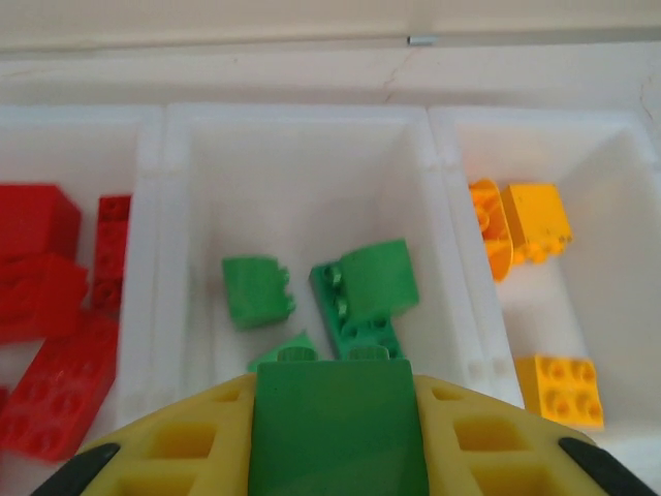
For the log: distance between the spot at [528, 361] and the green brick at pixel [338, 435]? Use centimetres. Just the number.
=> 16.1
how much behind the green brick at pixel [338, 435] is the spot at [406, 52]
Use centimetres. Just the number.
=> 24.7
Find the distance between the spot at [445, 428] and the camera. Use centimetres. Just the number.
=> 6.7
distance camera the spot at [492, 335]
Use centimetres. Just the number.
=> 16.0
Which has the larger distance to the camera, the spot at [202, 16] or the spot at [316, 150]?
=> spot at [202, 16]
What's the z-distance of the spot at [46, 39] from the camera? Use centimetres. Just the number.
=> 28.4
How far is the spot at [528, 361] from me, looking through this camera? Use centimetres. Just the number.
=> 20.3
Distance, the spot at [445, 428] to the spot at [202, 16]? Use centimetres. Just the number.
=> 32.8
